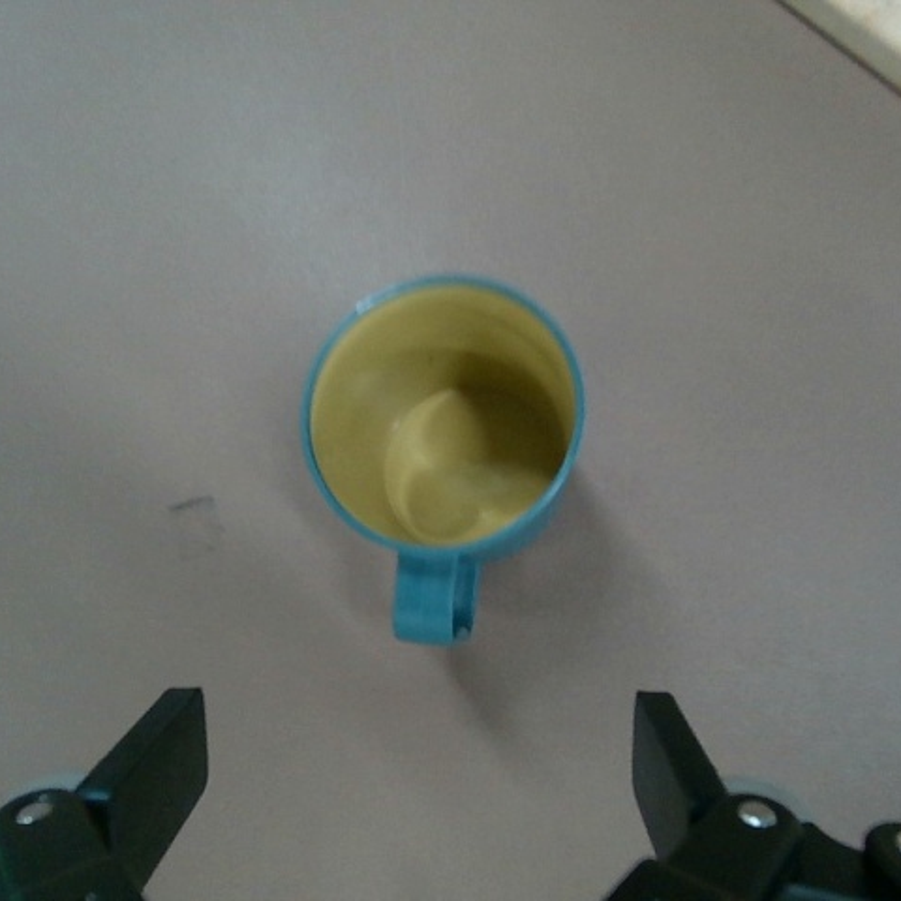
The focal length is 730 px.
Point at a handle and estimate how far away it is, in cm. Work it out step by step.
Position in the image: (436, 590)
Endpoints: (430, 642), (439, 559)
Size in the image = √((439 - 430)² + (642 - 559)²) = 83 px
Physical size ≈ 2.5 cm
Depth = focal length × physical size / size in the image = 730 × 2.5 / 83 = 22.0 cm
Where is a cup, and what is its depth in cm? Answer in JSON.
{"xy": [445, 395], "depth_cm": 30.6}
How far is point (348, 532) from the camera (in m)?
0.303
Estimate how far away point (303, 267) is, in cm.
33.1
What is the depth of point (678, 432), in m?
0.297
